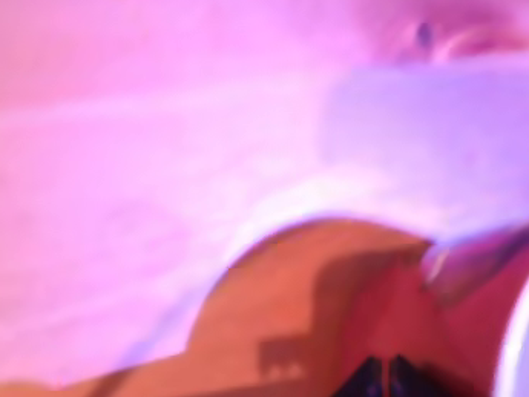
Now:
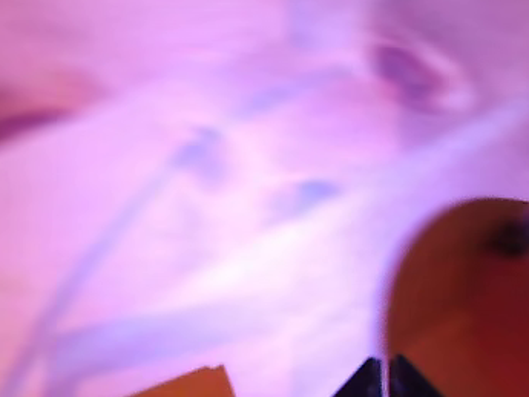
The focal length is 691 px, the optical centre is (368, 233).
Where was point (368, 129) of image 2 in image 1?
out of view
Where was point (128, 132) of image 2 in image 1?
out of view
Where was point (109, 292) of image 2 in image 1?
[528, 185]
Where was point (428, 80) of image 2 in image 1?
out of view
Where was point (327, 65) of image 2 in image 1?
out of view
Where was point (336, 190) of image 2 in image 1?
out of view
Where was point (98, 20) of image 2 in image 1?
out of view
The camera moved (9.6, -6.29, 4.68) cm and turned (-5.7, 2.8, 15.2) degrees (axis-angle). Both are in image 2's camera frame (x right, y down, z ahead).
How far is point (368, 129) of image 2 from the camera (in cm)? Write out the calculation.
Same point in image 1: out of view, so can't triangulate
Depth by eye ≈ 20.9 cm
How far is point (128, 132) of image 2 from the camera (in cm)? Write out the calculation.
Same point in image 1: out of view, so can't triangulate
Depth by eye ≈ 17.9 cm
